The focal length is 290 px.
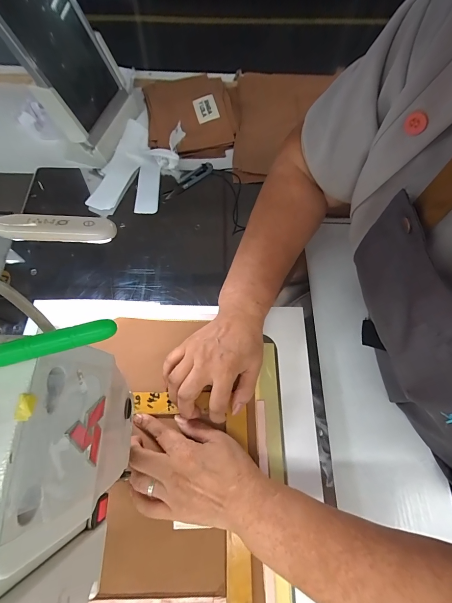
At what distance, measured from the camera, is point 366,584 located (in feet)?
0.681

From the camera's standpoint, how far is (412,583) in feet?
0.657

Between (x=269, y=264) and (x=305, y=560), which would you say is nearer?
(x=305, y=560)

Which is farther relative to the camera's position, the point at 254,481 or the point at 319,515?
the point at 254,481

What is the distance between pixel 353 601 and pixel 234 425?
0.561ft

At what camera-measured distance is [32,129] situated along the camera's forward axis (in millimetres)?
553

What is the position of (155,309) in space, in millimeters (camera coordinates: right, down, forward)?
(-100, 11, 409)

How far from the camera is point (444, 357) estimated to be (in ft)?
0.689

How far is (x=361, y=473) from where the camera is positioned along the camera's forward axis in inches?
14.07

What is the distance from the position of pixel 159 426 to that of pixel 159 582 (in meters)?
0.147

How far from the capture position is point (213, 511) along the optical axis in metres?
0.281

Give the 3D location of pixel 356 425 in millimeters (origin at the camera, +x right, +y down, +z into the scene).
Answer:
(175, 167, 389)

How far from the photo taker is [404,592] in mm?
199

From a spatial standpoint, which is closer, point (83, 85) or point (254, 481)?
point (254, 481)

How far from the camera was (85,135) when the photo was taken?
0.475 metres

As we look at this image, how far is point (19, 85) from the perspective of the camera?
611 mm

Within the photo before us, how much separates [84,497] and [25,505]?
0.048 meters

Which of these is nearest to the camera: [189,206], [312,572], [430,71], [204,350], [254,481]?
[430,71]

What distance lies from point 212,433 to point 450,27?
0.382 m

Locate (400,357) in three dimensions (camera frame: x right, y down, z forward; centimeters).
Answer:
(15.2, 4.9, 25.3)

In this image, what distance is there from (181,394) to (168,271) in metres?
0.196

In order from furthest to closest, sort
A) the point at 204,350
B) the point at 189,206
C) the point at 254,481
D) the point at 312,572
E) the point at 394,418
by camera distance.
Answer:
1. the point at 189,206
2. the point at 394,418
3. the point at 204,350
4. the point at 254,481
5. the point at 312,572

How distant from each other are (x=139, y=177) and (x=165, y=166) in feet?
0.171
